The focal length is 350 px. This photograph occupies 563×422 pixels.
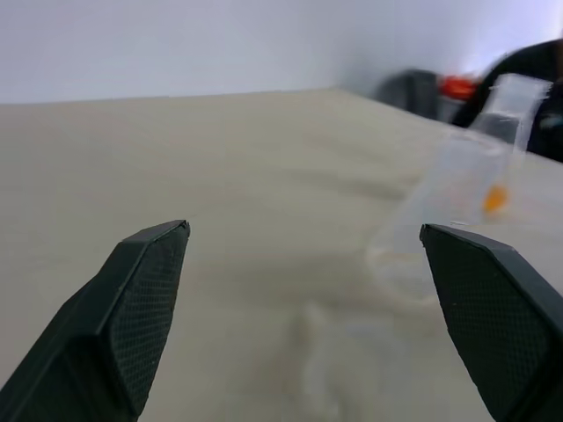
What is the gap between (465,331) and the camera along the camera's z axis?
79 millimetres

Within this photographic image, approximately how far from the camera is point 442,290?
92 mm

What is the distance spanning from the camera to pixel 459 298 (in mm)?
82

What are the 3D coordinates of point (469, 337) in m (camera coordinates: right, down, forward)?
(0.042, 0.028, 0.077)

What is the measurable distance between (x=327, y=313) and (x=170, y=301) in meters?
0.147

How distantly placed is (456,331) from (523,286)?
0.94 inches

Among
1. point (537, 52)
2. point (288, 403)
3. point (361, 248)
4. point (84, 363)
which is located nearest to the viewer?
point (84, 363)

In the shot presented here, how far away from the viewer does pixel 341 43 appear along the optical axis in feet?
2.685

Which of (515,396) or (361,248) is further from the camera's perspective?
(361,248)

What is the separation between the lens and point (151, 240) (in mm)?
77

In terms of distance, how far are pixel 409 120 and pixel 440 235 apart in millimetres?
740

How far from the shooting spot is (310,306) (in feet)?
0.722

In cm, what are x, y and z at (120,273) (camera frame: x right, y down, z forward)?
(-3.1, 1.2, 6.6)

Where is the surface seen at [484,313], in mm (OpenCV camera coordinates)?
(43, 21, 73)

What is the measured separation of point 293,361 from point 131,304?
14.1cm

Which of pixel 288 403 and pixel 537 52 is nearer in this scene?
pixel 288 403

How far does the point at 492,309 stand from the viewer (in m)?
0.070

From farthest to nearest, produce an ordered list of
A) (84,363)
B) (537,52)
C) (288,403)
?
(537,52)
(288,403)
(84,363)

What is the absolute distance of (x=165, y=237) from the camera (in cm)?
8.5

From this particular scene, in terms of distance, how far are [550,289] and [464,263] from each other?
1.8 cm

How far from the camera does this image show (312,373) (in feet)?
0.594

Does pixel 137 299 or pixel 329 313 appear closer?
pixel 137 299
